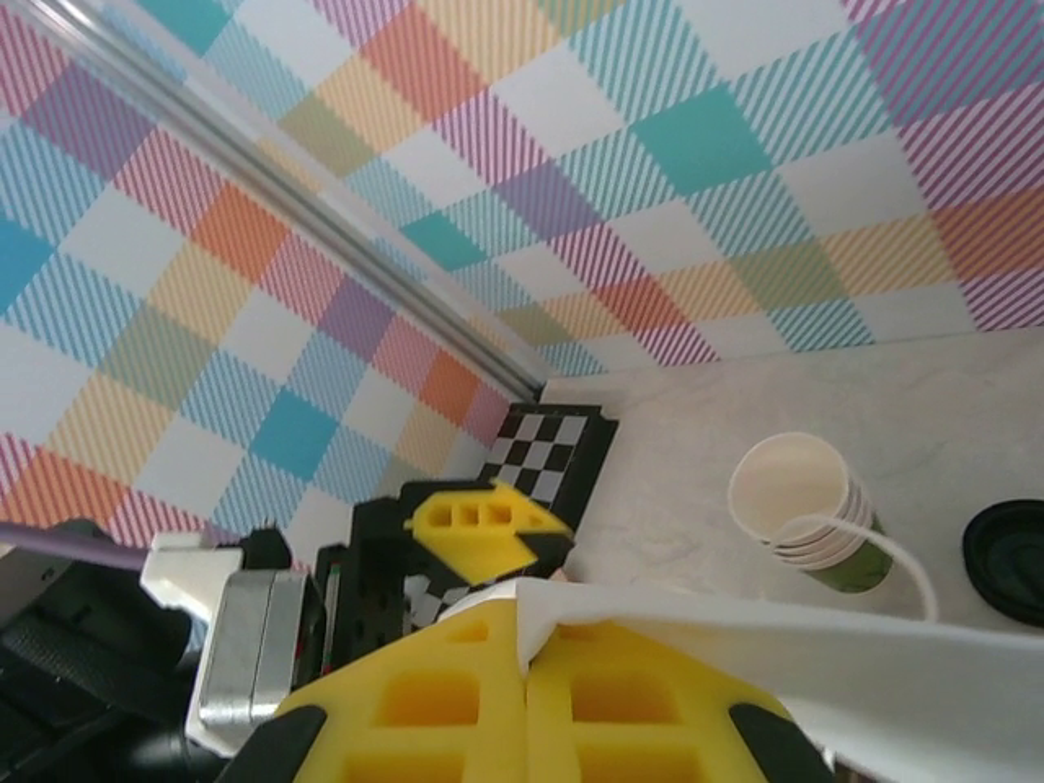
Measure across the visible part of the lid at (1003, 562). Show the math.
Physical span: about 8.1 cm
Edge pixels: (1003, 503), (1003, 612)
Span in pixels = 612 - 503 = 109 px
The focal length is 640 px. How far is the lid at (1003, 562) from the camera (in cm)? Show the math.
Distance = focal length * physical span / span in pixels = 640 * 8.1 / 109 = 47.6 cm
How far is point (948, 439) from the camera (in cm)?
56.2
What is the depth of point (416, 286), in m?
0.879
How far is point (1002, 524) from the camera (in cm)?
47.8
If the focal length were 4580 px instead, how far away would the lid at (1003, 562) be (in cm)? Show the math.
Distance = focal length * physical span / span in pixels = 4580 * 8.1 / 109 = 340.3 cm
